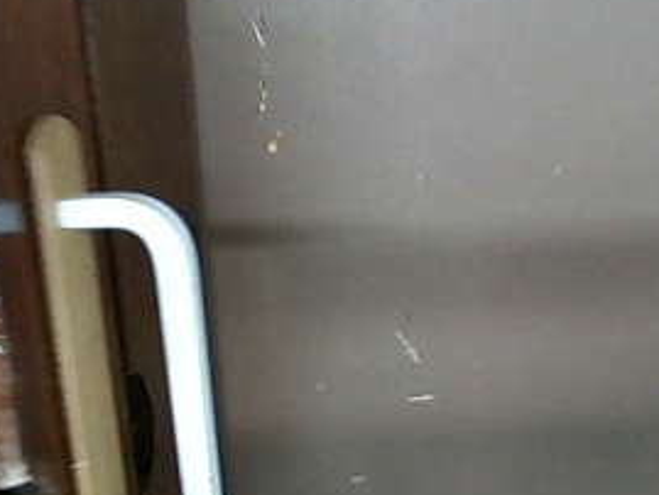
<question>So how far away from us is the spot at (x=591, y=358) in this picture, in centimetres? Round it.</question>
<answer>Maybe 40 cm.</answer>
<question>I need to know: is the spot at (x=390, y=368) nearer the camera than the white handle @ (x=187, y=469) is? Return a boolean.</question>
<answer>false</answer>
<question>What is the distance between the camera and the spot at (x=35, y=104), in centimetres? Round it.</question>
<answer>Maybe 23 cm.</answer>
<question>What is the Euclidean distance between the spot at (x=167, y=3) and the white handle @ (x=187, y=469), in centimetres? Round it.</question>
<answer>I'd say 19 cm.</answer>
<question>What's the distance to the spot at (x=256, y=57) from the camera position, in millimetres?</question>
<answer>Depth: 387 mm.</answer>
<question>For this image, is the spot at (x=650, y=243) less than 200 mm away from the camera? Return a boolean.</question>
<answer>false</answer>
